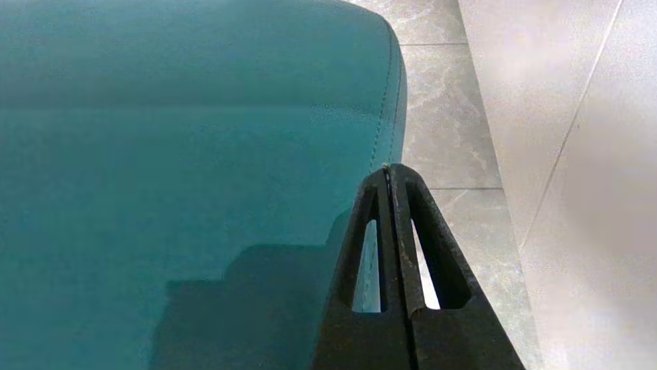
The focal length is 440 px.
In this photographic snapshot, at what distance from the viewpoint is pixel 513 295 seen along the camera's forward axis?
77.9 centimetres

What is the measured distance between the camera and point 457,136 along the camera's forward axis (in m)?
1.089

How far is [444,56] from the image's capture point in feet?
4.343

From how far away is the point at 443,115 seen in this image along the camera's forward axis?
3.787 ft

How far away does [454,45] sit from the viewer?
1.357 meters

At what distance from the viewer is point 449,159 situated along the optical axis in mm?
1040

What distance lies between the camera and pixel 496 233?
2.871 feet

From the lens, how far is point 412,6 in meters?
1.514
